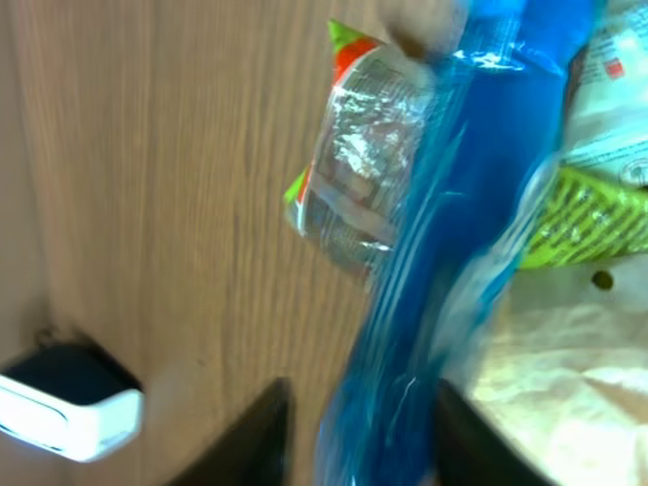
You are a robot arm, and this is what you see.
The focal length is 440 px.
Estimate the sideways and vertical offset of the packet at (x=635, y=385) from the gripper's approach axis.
Shift 11.3 cm to the right and 5.7 cm down.
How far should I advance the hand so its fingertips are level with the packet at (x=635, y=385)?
The packet at (x=635, y=385): 6.6 cm.
